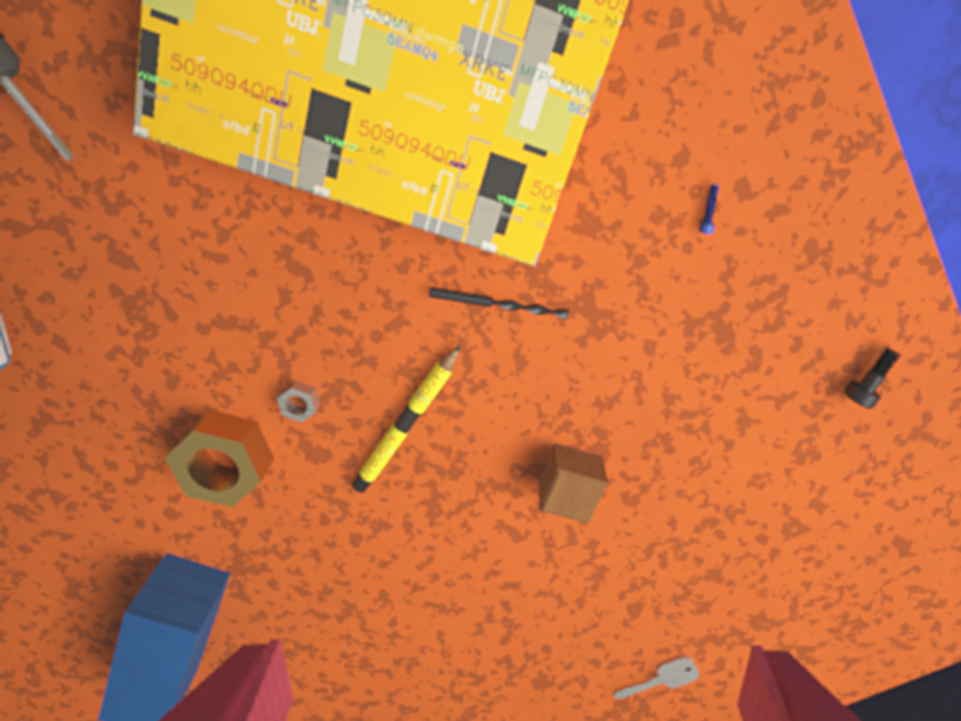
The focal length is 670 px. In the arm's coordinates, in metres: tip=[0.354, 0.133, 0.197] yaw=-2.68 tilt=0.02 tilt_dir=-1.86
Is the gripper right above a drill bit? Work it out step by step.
Drill bit: pixel (492, 301)
Going straight down, the gripper lands at: (517, 283)
Offset right in the picture: about -0.011 m
Offset up in the picture: about -0.007 m
Picture right, in the arm's axes = (cos(yaw), sin(yaw)) = (cos(-2.68), sin(-2.68)) = (-0.895, -0.445)
Picture up, in the arm's axes = (-sin(yaw), cos(yaw)) = (0.445, -0.895)
Move = offset right * picture right + offset up * picture up = -0.011 * (-0.895, -0.445) + (-0.007) * (0.445, -0.895) = (0.007, 0.011) m
Target = tip + move = (0.354, 0.133) + (0.007, 0.011) = (0.361, 0.144) m
Distance to move = sqrt(0.007^2 + 0.011^2) = 0.013 m
Lined up (within 0.02 m)? 0.013 < 0.02, so yes
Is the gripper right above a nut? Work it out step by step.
Nut: pixel (295, 409)
Going straight down, the gripper lands at: (517, 283)
Offset right in the picture: about -0.105 m
Offset up in the picture: about -0.064 m
Picture right, in the arm's axes = (cos(yaw), sin(yaw)) = (cos(-2.68), sin(-2.68)) = (-0.895, -0.445)
Picture up, in the arm's axes = (-sin(yaw), cos(yaw)) = (0.445, -0.895)
Move = offset right * picture right + offset up * picture up = -0.105 * (-0.895, -0.445) + (-0.064) * (0.445, -0.895) = (0.065, 0.104) m
Target = tip + move = (0.354, 0.133) + (0.065, 0.104) = (0.419, 0.237) m
Distance to move = sqrt(0.065^2 + 0.104^2) = 0.123 m
Lined up (within 0.02 m)? 0.123 >= 0.02, so no
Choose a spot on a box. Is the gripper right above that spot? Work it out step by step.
Box: pixel (386, 101)
Going straight down, the gripper lands at: (517, 283)
Offset right in the picture: about -0.047 m
Offset up in the picture: about 0.075 m
Picture right, in the arm's axes = (cos(yaw), sin(yaw)) = (cos(-2.68), sin(-2.68)) = (-0.895, -0.445)
Picture up, in the arm's axes = (-sin(yaw), cos(yaw)) = (0.445, -0.895)
Move = offset right * picture right + offset up * picture up = -0.047 * (-0.895, -0.445) + 0.075 * (0.445, -0.895) = (0.075, -0.046) m
Target = tip + move = (0.354, 0.133) + (0.075, -0.046) = (0.429, 0.087) m
Distance to move = sqrt(0.075^2 + (-0.046)^2) = 0.088 m
Lined up (within 0.02 m)? 0.088 >= 0.02, so no
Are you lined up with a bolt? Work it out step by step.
Bolt: pixel (709, 212)
Going straight down, the gripper lands at: (517, 283)
Offset right in the picture: about 0.079 m
Offset up in the picture: about 0.033 m
Picture right, in the arm's axes = (cos(yaw), sin(yaw)) = (cos(-2.68), sin(-2.68)) = (-0.895, -0.445)
Picture up, in the arm's axes = (-sin(yaw), cos(yaw)) = (0.445, -0.895)
Move = offset right * picture right + offset up * picture up = 0.079 * (-0.895, -0.445) + 0.033 * (0.445, -0.895) = (-0.056, -0.065) m
Target = tip + move = (0.354, 0.133) + (-0.056, -0.065) = (0.298, 0.068) m
Distance to move = sqrt((-0.056)^2 + (-0.065)^2) = 0.086 m
Lined up (within 0.02 m)? 0.086 >= 0.02, so no
